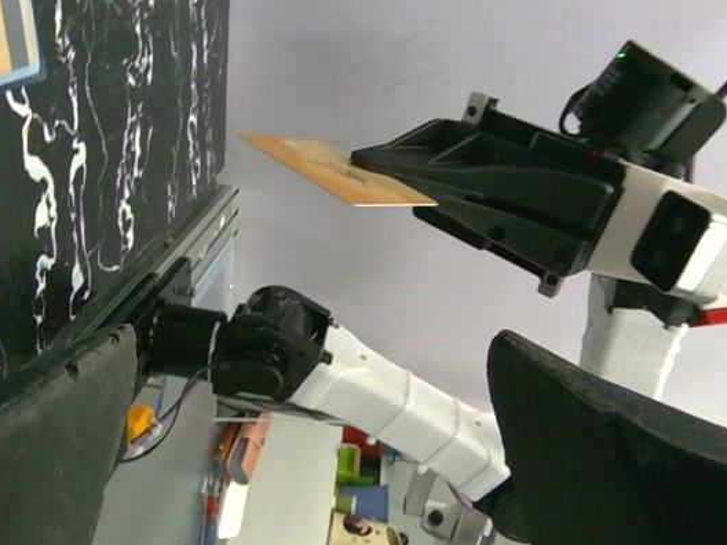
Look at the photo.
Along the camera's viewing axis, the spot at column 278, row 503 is 111.4 in out.
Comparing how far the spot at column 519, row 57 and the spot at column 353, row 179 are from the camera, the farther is the spot at column 519, row 57.
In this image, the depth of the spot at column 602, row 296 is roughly 17.1 in.
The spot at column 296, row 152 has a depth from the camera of 10.5 in.
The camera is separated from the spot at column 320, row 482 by 116.8 in.
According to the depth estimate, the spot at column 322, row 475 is 118.1 in from the camera.
